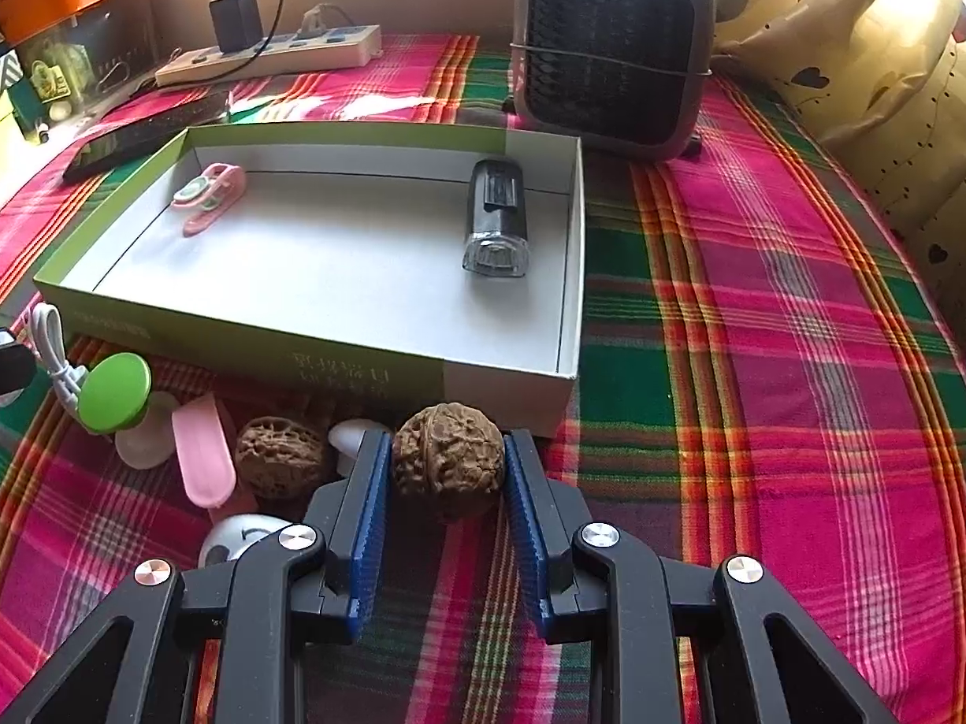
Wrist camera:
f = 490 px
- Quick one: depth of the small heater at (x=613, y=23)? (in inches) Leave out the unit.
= 8.5
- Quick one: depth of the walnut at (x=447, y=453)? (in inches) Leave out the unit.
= 4.2
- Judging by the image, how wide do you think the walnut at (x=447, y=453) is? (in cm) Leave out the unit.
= 2.6
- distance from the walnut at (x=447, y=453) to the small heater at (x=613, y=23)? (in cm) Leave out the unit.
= 24.0
